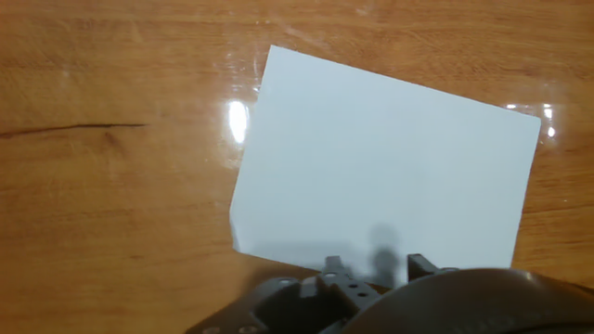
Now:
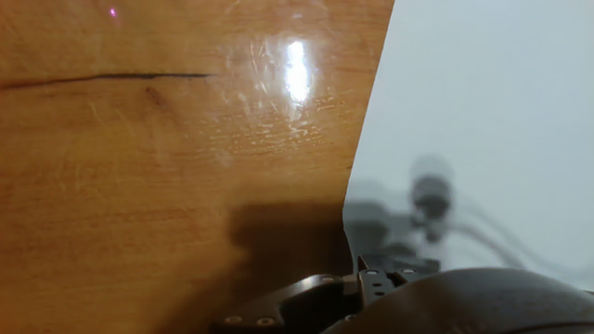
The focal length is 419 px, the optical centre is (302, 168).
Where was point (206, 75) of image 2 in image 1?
[143, 125]
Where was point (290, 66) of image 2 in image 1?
[197, 119]
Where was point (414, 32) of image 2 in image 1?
[276, 98]
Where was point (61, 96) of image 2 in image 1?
[52, 138]
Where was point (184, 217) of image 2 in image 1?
[127, 215]
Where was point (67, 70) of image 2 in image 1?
[57, 123]
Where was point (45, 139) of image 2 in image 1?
[41, 165]
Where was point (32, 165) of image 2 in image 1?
[31, 181]
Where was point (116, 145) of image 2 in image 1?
[85, 168]
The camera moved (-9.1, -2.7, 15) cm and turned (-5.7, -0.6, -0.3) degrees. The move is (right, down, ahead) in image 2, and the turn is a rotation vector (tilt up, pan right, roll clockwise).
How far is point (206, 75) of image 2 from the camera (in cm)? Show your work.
Match in image 1: (143, 125)
Lens distortion: small
With the camera's turn undone = (143, 125) rotated by (5.7, 0.6, 0.3) degrees = (146, 82)
Shift in x = 146 − 206 = -60 px
Pixels from centre = 146 − 302 = -156 px
Depth = (focal length × move right − pixels from centre × move ahead) ÷ shift = (419 × (-9.1) − (-156) × 15) ÷ (-60) = (-3812.9 − (-2340)) ÷ (-60) = -1472.9 ÷ (-60) = 24.5 cm
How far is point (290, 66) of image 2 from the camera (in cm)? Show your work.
Match in image 1: (197, 119)
Lens distortion: small
With the camera's turn undone = (197, 119) rotated by (5.7, 0.6, 0.3) degrees = (200, 76)
Shift in x = 200 − 290 = -90 px
Pixels from centre = 200 − 302 = -102 px
Depth = (focal length × move right − pixels from centre × move ahead) ÷ shift = (419 × (-9.1) − (-102) × 15) ÷ (-90) = (-3812.9 − (-1530)) ÷ (-90) = -2282.9 ÷ (-90) = 25.4 cm
